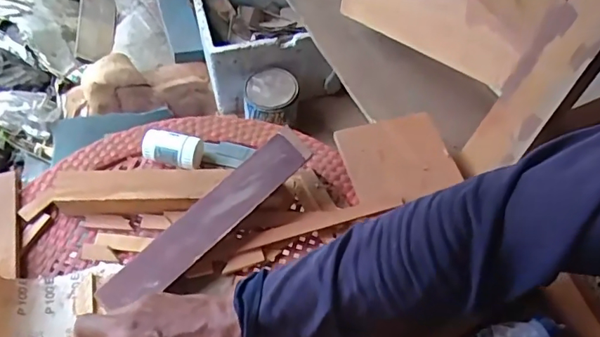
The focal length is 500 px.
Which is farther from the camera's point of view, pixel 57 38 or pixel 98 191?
pixel 57 38

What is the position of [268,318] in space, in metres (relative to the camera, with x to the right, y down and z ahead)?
(-0.027, 0.124, 0.415)

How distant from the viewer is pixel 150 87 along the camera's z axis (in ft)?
5.296

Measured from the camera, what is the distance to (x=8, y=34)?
156.6cm

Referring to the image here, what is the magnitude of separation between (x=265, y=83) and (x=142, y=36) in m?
0.595

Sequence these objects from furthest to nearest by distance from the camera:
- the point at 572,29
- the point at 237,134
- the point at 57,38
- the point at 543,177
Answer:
1. the point at 57,38
2. the point at 237,134
3. the point at 572,29
4. the point at 543,177

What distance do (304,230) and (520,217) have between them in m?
0.359

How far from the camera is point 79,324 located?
18.00 inches

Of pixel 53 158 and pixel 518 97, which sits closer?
pixel 518 97

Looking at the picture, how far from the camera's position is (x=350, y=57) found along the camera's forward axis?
3.096 ft

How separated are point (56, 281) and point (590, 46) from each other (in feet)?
2.175

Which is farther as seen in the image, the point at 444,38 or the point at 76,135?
the point at 76,135

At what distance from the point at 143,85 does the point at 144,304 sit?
126.9 cm

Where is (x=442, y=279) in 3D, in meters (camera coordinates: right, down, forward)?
(0.106, 0.083, 0.375)

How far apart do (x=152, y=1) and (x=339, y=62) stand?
3.777 ft

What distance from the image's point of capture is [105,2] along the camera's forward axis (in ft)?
6.116

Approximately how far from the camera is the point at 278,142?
65.3cm

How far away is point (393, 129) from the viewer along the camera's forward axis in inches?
30.14

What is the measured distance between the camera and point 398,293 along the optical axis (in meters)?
0.388

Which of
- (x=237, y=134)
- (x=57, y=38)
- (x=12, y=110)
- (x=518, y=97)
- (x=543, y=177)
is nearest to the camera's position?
(x=543, y=177)

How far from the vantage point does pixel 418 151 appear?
0.733 metres

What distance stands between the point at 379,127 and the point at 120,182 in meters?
0.382

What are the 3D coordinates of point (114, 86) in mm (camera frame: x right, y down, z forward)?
(-562, -248, 1516)
